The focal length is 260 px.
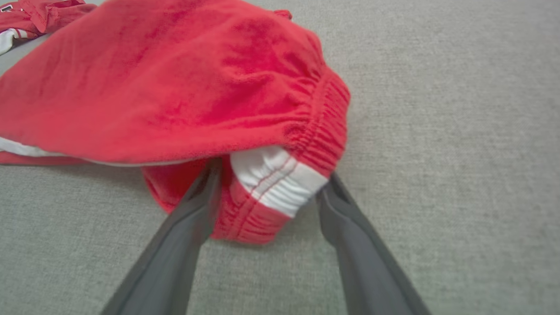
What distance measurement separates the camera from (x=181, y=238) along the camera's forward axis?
7.1cm

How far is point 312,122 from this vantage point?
0.088 metres

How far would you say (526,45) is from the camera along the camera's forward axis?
17.0cm

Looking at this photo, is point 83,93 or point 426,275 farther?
point 83,93

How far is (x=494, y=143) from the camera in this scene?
0.127 m

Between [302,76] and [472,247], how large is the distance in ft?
0.316

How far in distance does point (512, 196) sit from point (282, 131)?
10.7cm

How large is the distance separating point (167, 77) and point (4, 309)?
15.0cm

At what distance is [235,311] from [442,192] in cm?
10.4

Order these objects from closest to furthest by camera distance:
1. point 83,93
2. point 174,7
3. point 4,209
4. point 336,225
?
point 336,225 < point 174,7 < point 83,93 < point 4,209

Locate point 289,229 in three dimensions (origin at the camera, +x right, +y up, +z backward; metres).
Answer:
(0.004, -0.033, -0.118)

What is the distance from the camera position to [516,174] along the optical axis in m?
0.117

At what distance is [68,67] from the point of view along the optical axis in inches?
5.09

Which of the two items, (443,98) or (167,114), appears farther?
(443,98)

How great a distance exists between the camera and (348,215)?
8.1 cm

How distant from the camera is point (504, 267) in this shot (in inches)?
3.85

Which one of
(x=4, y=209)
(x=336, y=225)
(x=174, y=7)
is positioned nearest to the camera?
(x=336, y=225)

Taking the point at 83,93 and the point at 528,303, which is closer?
the point at 528,303

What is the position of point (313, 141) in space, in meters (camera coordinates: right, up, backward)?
(0.011, 0.006, -0.088)

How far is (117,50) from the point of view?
0.386 ft

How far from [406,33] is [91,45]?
0.210m

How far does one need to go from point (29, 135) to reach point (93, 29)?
7.6 cm

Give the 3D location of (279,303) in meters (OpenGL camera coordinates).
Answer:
(0.000, -0.059, -0.104)
